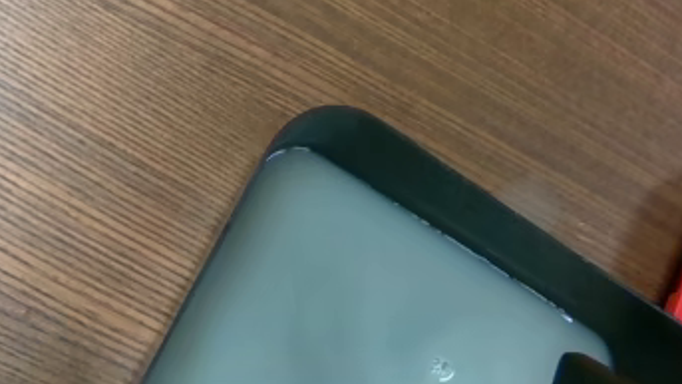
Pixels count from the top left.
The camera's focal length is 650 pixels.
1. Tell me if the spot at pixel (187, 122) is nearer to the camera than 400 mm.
Yes
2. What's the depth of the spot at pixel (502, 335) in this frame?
265 mm
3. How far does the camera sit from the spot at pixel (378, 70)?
255 mm
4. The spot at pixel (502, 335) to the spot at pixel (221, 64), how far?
149 mm
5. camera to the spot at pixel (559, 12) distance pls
292 mm
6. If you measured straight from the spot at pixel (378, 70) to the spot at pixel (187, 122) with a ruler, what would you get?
79 mm
